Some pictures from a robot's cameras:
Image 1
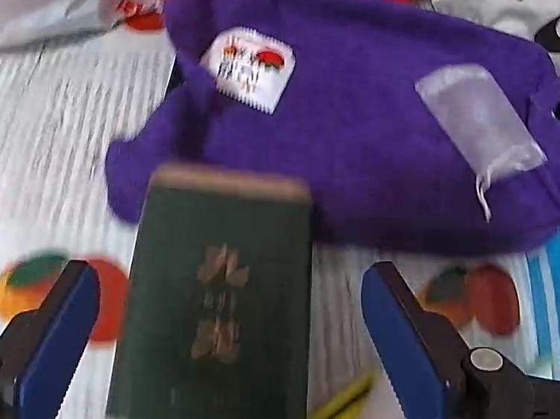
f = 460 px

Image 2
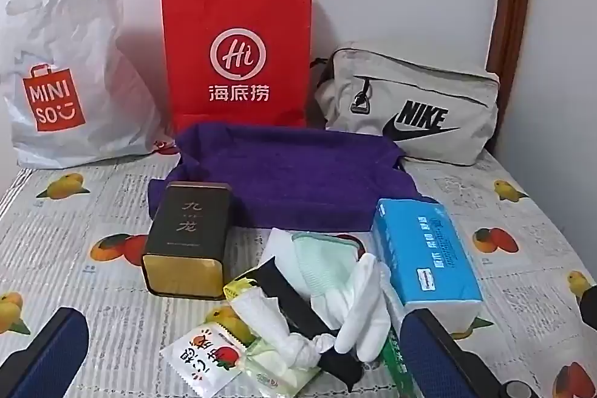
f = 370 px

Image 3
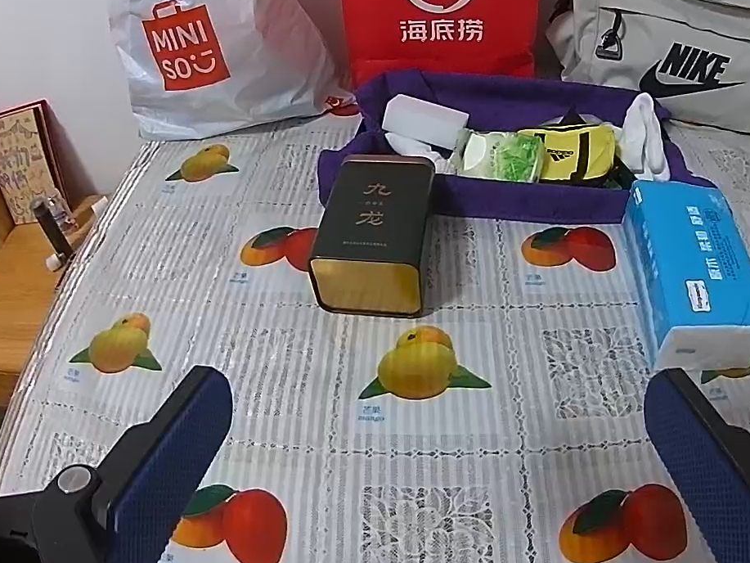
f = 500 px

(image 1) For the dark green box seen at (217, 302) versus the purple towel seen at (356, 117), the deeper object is the purple towel.
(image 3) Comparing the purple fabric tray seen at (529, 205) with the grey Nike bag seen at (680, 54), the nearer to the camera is the purple fabric tray.
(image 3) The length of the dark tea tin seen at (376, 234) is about thirteen centimetres.
